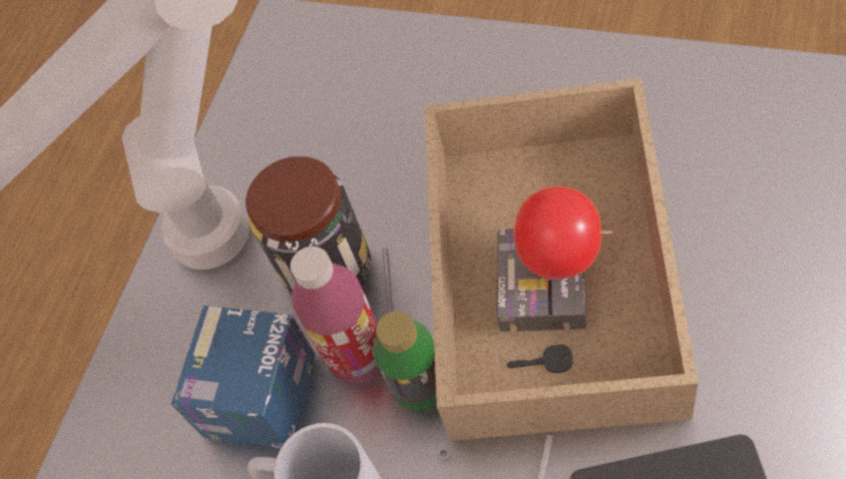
The bottle at x=406, y=359 — depth? [cm] Reply in plain English. Answer: It's 81.3cm away.
Tell me how far it is between the jar at x=304, y=217 and the box at x=244, y=376. [cm] Reply in plain English. Answer: Somewhere around 13.9cm.
Find the distance between point x=185, y=318 and the camera. [cm] Reply in plain English. Answer: Depth: 97.0cm.
please estimate depth for the key at x=549, y=359
[cm] Reply in plain English. Answer: Estimated at 88.1cm.
How far is the key at x=549, y=359 to the bottle at x=406, y=359? [cm] Reply in plain English. Answer: Best guess: 13.9cm.
In three-dimensional space, how far apart are point x=185, y=318 and point x=179, y=208? [cm] Reply in plain English. Answer: I'd say 11.8cm.
Give the depth of the box at x=244, y=376 relative to the camera. [cm] Reply in plain English. Answer: The depth is 83.8cm.
